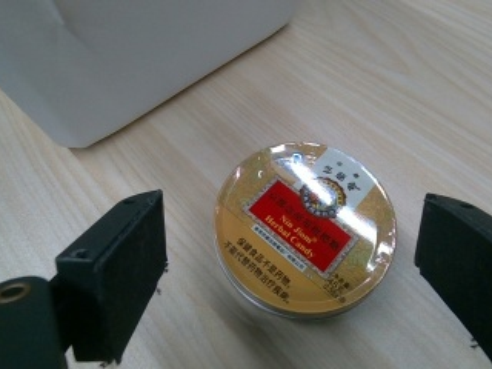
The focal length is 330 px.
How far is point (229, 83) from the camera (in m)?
0.188
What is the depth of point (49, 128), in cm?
14.1
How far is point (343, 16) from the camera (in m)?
0.217
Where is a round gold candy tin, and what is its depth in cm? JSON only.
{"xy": [306, 220], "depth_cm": 12.4}
